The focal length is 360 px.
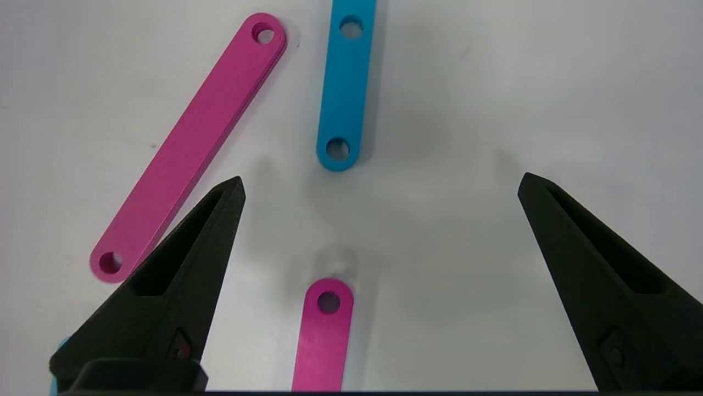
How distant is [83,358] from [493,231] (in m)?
0.144

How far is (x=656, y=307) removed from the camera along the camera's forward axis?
0.236ft

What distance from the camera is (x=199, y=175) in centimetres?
15.0

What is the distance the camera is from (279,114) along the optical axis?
153mm

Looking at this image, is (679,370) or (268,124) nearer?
(679,370)

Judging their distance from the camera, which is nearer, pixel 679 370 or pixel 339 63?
pixel 679 370

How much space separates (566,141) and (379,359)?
12.6 centimetres

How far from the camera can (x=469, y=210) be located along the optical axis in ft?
0.511

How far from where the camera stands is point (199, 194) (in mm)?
152

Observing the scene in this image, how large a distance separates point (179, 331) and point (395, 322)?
0.097m

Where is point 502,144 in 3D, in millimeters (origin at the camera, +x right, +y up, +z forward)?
(65, 25, 156)

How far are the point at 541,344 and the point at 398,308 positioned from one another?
6.5 centimetres

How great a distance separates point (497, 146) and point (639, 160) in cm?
6.5

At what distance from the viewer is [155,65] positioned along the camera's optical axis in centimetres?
15.1

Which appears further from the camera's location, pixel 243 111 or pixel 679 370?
pixel 243 111

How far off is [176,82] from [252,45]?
0.037m

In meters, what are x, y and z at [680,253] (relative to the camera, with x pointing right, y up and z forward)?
(0.146, -0.023, 0.159)

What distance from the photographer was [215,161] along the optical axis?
0.500ft

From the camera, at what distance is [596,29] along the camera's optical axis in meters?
0.157

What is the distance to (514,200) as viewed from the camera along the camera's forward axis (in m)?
0.156

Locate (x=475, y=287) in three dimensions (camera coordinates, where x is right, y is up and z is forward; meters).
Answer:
(0.053, -0.037, 0.156)
